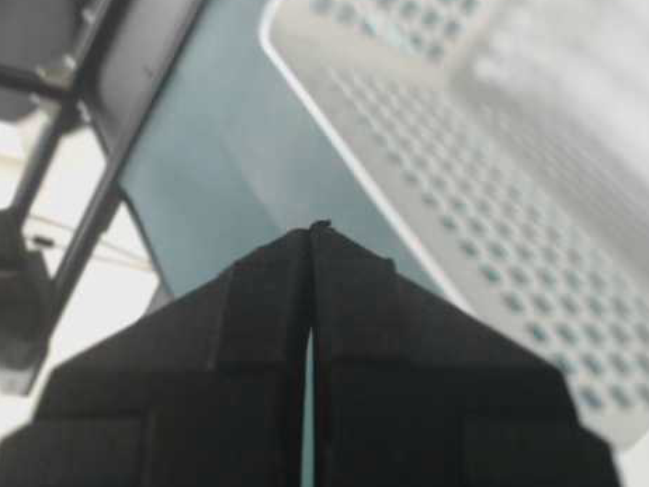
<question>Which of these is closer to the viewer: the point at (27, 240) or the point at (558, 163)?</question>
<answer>The point at (558, 163) is closer to the camera.</answer>
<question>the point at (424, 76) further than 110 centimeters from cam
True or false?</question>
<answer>false</answer>
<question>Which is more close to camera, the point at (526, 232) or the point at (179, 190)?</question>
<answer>The point at (526, 232).</answer>
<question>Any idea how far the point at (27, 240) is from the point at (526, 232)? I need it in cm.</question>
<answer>Just about 72 centimeters.</answer>
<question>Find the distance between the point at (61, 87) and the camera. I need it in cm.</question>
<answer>92 centimeters, roughly.</answer>
